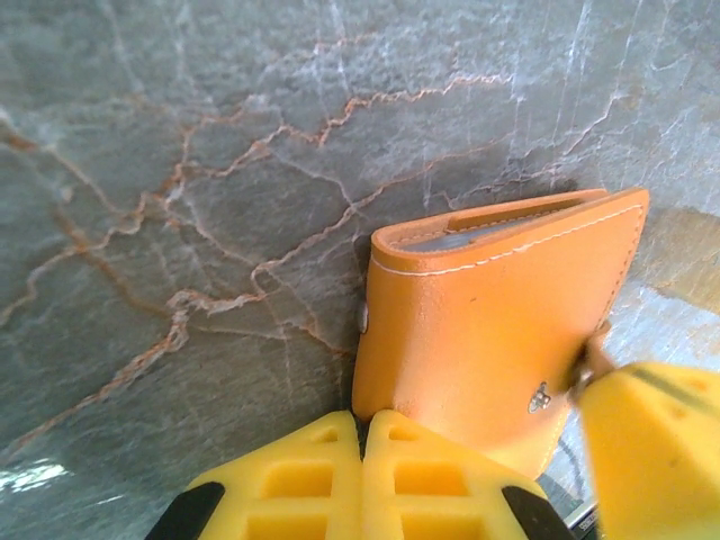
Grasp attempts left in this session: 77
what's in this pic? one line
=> A small orange-tan wallet or card holder on a veined grey stone-look surface, with yellow gripper parts close to it.
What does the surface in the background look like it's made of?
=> It looks like stone, maybe slate or a stone-look tile.
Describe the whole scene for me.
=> An orange-tan wallet-like case with light stitching and a metal snap stands on a dark grey stone-look surface with rusty and white veins. Yellow gripper fingers reach in from the bottom edge, and another blurry yellow piece is at the lower right by the case's strap.
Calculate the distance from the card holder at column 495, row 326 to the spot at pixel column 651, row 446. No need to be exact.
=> 4 cm
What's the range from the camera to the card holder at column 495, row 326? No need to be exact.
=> 9 cm
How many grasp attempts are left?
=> There are 77 grasp attempts left.
